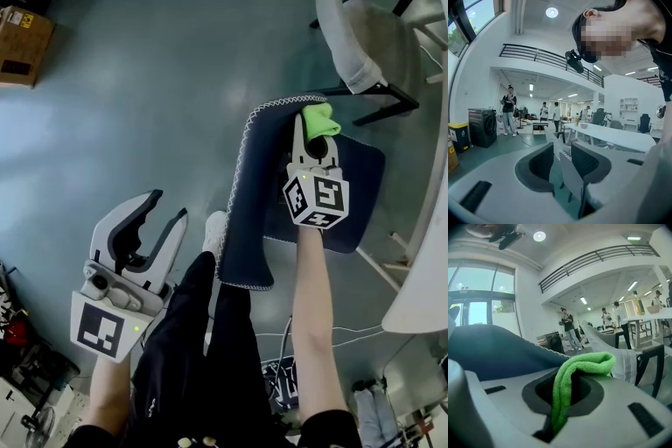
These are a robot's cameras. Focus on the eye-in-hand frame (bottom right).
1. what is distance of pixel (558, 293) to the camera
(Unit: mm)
2312 mm.
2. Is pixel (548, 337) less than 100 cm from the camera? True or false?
False.
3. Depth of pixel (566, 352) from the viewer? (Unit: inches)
92.3 in.
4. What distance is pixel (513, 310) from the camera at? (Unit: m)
2.167 m.
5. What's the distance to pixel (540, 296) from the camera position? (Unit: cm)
285.9 cm.
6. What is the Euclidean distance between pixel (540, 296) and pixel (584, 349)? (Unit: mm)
3085 mm.
